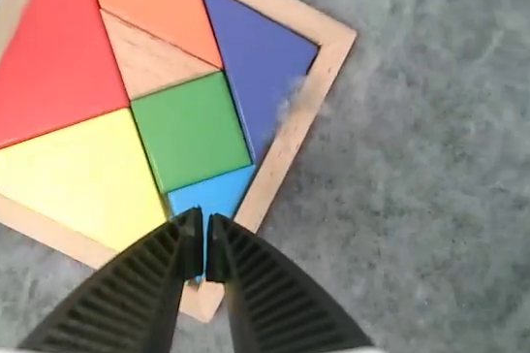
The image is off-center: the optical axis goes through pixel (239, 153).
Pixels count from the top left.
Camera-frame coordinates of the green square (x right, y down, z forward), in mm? (-18, -12, 162)
